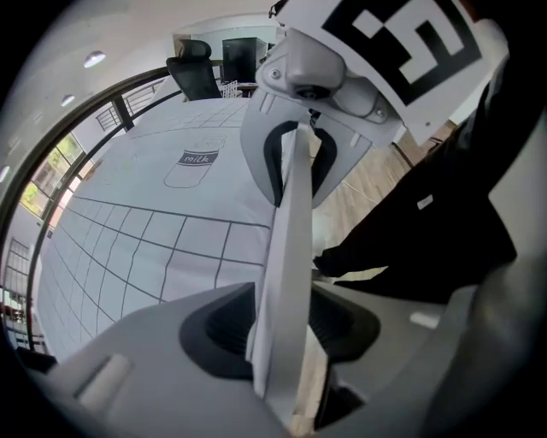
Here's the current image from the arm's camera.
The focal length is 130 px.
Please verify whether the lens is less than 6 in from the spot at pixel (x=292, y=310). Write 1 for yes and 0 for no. 1
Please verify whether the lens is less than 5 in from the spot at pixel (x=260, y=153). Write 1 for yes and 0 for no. 1
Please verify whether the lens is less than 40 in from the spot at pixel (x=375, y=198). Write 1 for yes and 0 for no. 0
